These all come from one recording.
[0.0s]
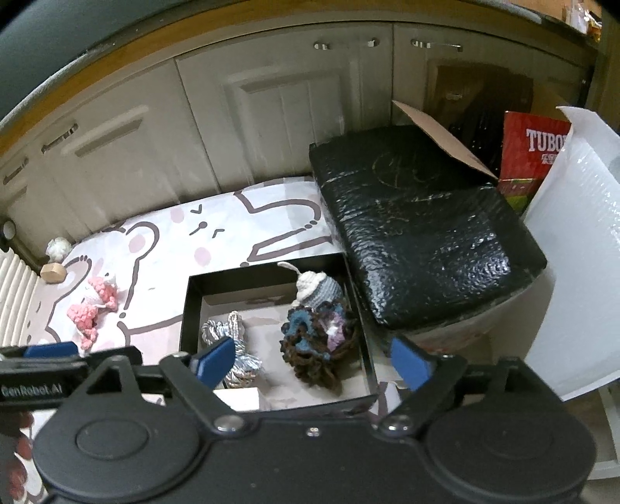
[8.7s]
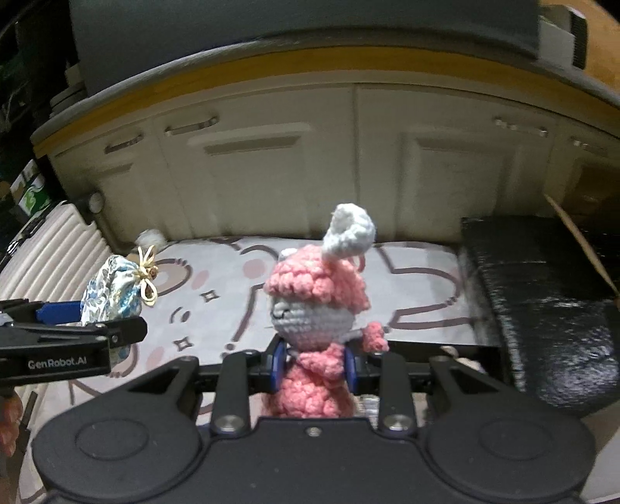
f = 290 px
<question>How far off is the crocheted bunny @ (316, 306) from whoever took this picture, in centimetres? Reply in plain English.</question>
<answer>By my estimate, the crocheted bunny @ (316, 306) is 11.3 centimetres from the camera.</answer>
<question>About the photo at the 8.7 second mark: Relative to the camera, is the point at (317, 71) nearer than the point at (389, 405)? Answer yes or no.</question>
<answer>No</answer>
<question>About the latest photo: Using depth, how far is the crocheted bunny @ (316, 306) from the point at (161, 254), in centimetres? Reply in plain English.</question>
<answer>In the real scene, the crocheted bunny @ (316, 306) and the point at (161, 254) are separated by 53.5 centimetres, point to point.</answer>
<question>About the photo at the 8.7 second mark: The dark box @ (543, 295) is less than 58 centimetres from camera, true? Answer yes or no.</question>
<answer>Yes</answer>
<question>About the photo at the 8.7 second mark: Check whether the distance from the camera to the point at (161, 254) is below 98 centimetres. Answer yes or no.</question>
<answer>Yes</answer>
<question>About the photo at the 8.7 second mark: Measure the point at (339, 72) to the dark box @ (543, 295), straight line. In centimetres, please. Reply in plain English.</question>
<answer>The direct distance between the point at (339, 72) and the dark box @ (543, 295) works out to 39.6 centimetres.</answer>
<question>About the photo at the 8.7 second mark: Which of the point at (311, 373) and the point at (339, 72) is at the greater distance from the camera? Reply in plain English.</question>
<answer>Of the point at (311, 373) and the point at (339, 72), the one sitting further away is the point at (339, 72).</answer>
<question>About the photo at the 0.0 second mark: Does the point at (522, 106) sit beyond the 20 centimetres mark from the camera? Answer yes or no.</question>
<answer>Yes</answer>
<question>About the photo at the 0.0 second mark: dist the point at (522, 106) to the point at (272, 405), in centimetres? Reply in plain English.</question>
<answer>The distance from the point at (522, 106) to the point at (272, 405) is 65.0 centimetres.</answer>
